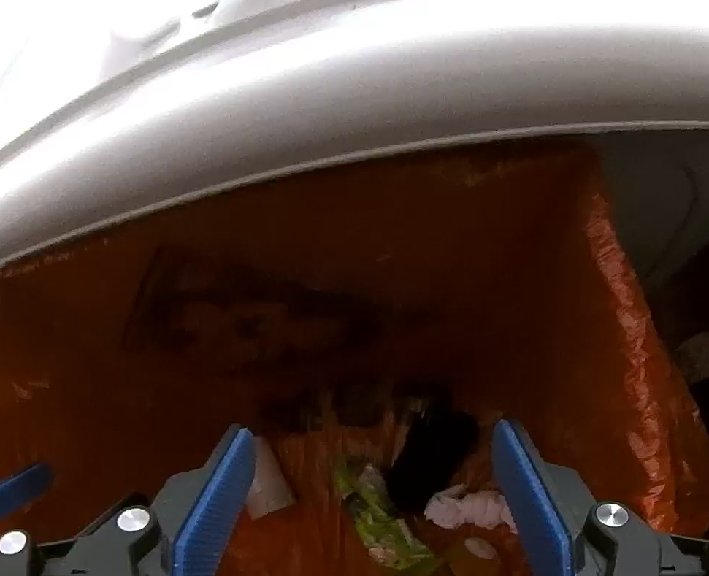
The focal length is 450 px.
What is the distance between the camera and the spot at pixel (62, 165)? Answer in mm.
Roughly 145 millimetres.
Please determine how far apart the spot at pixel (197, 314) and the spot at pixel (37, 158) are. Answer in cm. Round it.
Roughly 13 centimetres.
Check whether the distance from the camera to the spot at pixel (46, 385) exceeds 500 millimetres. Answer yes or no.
No.
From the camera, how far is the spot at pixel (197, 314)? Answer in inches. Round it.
Roughly 10 inches.
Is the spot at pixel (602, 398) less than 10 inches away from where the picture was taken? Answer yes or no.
Yes.
